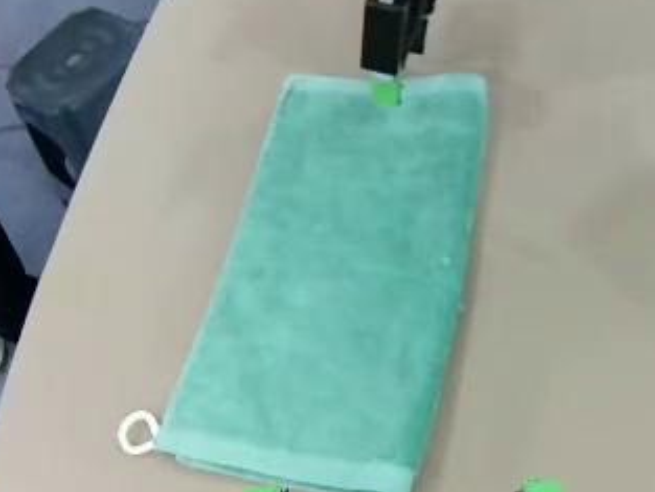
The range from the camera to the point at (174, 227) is 589 millimetres.
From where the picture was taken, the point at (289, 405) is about 484 millimetres away.
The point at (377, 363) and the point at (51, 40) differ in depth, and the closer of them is the point at (377, 363).
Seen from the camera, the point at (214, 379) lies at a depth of 506 millimetres.
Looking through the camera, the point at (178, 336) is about 537 millimetres away.
